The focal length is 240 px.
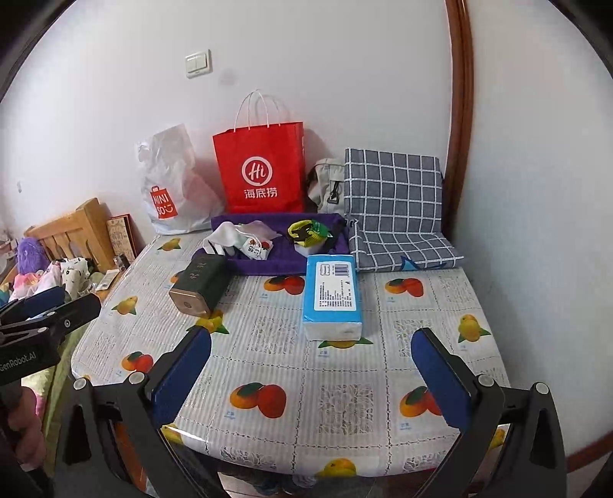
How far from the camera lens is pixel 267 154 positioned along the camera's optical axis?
0.557 meters

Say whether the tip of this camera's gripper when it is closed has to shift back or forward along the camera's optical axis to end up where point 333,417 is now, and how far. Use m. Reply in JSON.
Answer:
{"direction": "forward", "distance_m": 0.139}

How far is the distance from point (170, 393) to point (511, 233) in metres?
0.657

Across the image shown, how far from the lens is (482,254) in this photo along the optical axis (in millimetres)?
556

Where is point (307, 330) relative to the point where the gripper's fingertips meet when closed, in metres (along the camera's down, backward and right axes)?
(0.071, -0.221, -0.008)

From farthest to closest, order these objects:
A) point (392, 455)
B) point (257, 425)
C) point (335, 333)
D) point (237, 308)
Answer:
1. point (237, 308)
2. point (335, 333)
3. point (257, 425)
4. point (392, 455)

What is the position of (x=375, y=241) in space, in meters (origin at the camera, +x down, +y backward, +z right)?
(-0.044, -0.543, 0.150)

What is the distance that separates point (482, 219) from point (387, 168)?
0.325 metres

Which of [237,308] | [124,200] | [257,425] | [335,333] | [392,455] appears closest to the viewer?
[392,455]

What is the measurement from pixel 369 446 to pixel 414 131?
780mm

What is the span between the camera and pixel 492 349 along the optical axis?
0.313 metres

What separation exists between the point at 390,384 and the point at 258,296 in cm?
29.2

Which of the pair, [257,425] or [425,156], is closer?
[257,425]

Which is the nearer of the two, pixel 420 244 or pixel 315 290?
pixel 315 290

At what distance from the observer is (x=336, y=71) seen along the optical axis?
1.667 feet

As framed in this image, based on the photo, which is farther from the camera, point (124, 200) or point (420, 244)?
point (124, 200)

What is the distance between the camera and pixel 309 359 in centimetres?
34.3

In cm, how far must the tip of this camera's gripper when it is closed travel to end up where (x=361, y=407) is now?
23.3

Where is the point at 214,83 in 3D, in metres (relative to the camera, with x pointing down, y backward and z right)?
(-0.536, -0.520, -0.295)

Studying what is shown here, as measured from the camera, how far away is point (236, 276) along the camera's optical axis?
50.0cm

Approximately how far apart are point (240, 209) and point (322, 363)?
19.81 inches

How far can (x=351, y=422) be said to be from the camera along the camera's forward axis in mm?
260

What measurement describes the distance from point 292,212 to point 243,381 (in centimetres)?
47.1

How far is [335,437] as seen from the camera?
24.4 cm

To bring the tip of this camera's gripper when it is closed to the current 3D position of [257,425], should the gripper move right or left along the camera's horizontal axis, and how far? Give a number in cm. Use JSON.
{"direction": "left", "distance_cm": 7.6}

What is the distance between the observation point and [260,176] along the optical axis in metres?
0.596

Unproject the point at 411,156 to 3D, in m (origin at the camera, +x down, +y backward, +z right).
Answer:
(-0.274, -0.537, 0.261)
